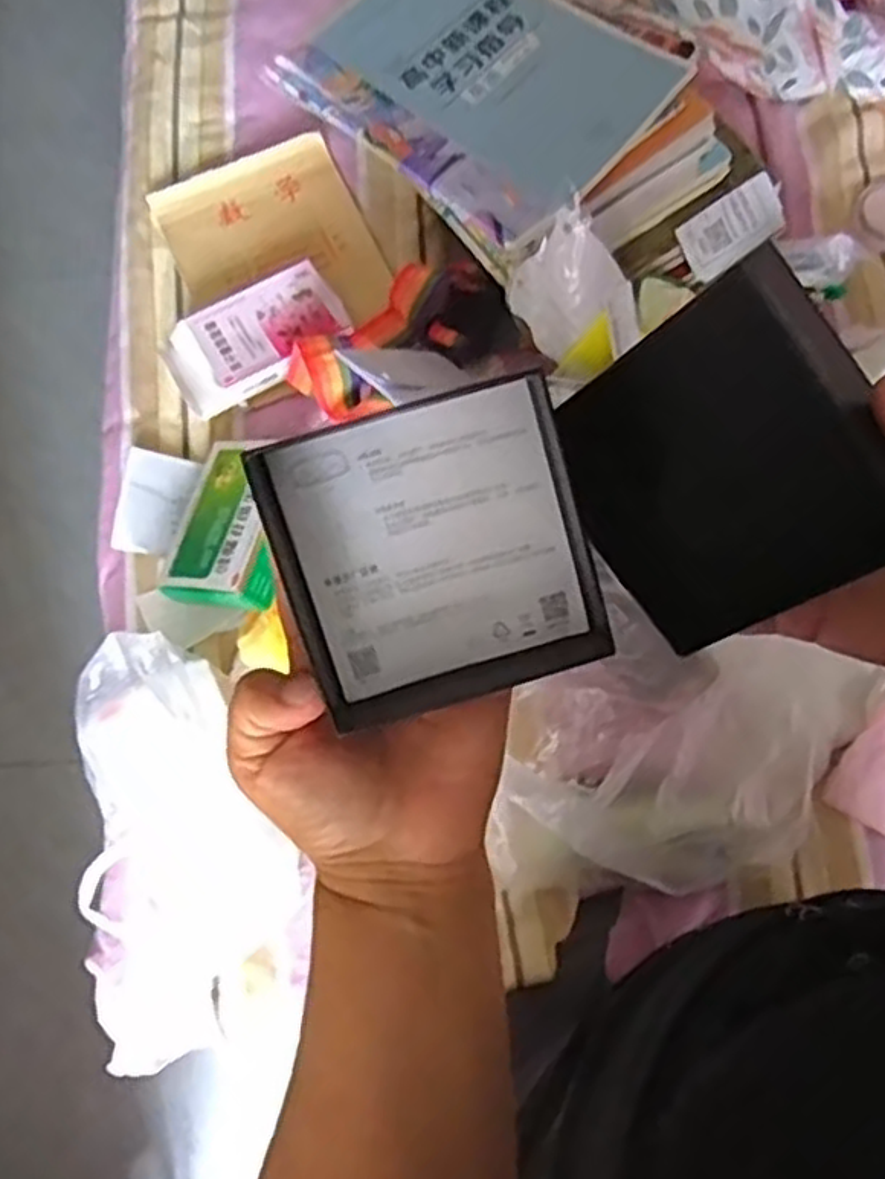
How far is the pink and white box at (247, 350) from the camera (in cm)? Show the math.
Endpoints: (175, 382), (339, 299)
True size ≈ 17.7 cm
Size in the image = √((339 - 175)² + (382 - 299)²) = 184 px
Focal length ≈ 910 px
Distance from the camera = focal length × true size / size in the image = 910 × 17.7 / 184 = 87.5 cm
